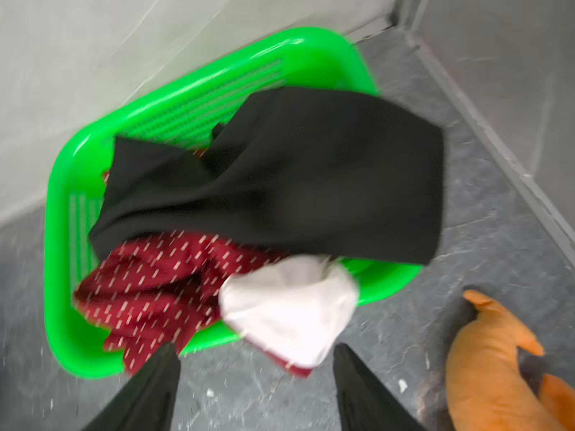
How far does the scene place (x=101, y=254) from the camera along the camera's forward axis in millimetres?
220

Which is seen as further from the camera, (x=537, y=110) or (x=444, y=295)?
(x=537, y=110)

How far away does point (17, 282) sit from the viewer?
0.340 m

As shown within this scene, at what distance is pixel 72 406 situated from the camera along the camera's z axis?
0.285 m

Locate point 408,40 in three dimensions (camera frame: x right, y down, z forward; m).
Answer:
(0.163, -0.226, 0.359)

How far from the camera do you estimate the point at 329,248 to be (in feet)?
0.650

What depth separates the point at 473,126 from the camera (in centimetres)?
31.6

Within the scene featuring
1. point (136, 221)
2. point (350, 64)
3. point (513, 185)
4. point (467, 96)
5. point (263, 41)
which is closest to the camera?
point (136, 221)

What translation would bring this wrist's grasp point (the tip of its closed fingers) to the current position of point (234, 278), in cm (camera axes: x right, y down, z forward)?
(-2.7, -0.9, 7.4)

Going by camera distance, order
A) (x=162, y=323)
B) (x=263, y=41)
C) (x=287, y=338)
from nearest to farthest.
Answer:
(x=287, y=338) < (x=162, y=323) < (x=263, y=41)

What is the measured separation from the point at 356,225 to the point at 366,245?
0.016 metres

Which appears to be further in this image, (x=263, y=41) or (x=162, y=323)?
(x=263, y=41)

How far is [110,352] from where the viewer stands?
0.208m

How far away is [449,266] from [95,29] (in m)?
0.444

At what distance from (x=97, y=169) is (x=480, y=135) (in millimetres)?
471

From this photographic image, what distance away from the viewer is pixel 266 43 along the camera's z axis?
263mm

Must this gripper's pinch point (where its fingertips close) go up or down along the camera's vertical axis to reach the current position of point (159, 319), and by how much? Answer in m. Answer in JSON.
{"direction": "down", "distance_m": 0.030}

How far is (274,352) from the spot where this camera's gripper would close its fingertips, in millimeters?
59

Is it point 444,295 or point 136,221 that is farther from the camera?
point 444,295

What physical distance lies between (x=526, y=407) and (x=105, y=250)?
371mm

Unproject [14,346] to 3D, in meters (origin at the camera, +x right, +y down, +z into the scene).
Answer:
(-0.412, 0.185, 0.315)

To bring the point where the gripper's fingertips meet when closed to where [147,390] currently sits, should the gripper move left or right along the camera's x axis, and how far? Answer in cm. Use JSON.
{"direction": "left", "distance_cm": 2.9}

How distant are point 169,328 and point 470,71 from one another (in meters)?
0.457

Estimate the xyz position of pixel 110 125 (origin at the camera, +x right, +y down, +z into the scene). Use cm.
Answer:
(-21.6, -10.2, 26.9)

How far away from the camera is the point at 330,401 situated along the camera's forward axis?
0.260 meters

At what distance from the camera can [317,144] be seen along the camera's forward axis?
203 millimetres

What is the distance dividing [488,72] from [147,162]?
1.436ft
